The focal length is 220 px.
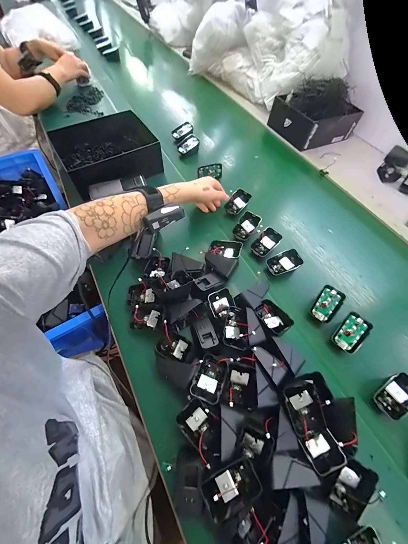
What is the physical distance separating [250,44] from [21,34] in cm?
112.8

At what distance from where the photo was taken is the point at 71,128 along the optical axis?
0.588 m

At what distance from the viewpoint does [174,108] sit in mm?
1378

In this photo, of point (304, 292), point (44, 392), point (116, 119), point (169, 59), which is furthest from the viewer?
point (169, 59)

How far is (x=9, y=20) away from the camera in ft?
3.383

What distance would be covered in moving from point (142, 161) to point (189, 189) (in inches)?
8.73

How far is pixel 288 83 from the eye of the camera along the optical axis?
75.4 cm

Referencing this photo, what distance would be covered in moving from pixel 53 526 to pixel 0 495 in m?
0.069

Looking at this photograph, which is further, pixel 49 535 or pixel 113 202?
pixel 113 202

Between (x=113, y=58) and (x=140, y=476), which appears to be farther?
(x=113, y=58)

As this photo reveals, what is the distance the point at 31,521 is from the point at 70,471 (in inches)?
1.67

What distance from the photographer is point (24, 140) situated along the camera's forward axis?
86.0cm

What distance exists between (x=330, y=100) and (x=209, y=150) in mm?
687

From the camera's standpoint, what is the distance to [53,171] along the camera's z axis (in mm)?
927

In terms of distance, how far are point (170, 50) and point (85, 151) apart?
3.623ft

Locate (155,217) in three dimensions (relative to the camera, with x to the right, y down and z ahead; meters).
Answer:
(-0.082, -0.092, 0.379)

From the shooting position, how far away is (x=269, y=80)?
0.800 metres

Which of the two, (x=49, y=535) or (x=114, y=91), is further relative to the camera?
(x=114, y=91)

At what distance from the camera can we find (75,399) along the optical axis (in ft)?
1.173

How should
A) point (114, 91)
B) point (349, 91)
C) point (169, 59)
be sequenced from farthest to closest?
1. point (169, 59)
2. point (114, 91)
3. point (349, 91)

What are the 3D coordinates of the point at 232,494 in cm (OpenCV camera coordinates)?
(3.7, 28.3, 28.5)

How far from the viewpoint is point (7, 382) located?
0.203 meters

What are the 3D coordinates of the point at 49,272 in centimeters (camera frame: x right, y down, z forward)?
(-17.2, 0.1, 25.0)
